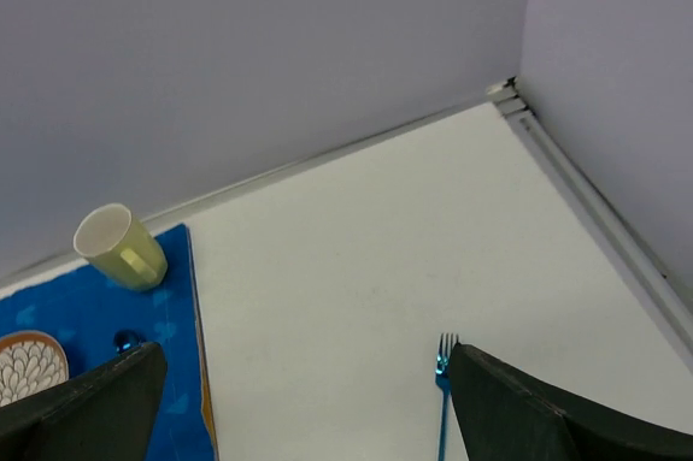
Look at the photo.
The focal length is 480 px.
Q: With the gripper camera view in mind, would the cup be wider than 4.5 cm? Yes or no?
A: yes
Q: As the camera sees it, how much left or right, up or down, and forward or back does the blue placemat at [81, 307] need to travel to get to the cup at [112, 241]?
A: 7.6 cm to the right, 8.9 cm up and 7.4 cm back
